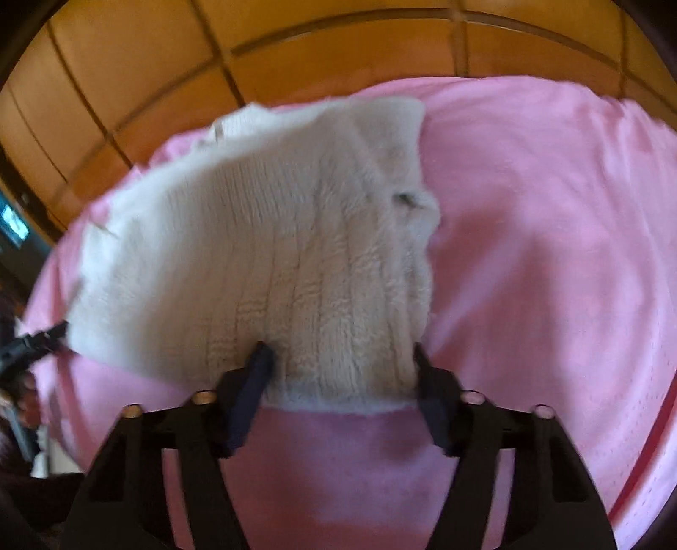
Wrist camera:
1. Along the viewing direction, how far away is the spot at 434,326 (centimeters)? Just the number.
15.2
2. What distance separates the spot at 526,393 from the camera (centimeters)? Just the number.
11.8
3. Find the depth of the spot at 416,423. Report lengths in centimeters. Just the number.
13.0
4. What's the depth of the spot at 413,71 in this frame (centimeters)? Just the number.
31.4
